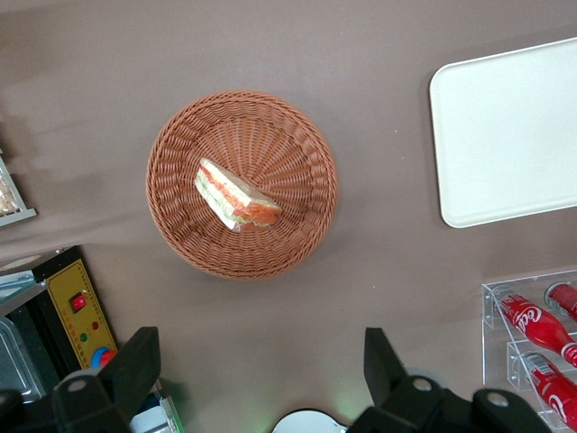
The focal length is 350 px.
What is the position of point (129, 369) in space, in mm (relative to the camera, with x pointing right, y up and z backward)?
(-56, -51, -120)

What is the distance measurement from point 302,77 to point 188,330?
0.494 meters

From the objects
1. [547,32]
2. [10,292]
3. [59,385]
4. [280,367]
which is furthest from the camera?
[280,367]

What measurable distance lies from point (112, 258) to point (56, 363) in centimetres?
18.2

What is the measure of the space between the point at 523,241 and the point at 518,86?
26.2cm

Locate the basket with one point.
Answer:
(242, 183)

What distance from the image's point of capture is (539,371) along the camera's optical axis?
1.804 feet

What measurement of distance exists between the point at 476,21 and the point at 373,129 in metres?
0.216

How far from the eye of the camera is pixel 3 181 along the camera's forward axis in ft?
1.845

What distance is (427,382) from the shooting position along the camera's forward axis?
0.337ft

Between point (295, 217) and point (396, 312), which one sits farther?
point (396, 312)

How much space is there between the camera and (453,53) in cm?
53.6

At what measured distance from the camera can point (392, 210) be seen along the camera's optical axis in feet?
1.967

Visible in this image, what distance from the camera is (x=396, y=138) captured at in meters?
0.569

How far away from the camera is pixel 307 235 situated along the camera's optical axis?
567 mm

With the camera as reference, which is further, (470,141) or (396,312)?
(396,312)

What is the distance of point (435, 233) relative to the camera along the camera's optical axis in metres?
0.610

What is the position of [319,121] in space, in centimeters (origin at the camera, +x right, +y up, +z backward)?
(4.6, 16.1, -56.2)
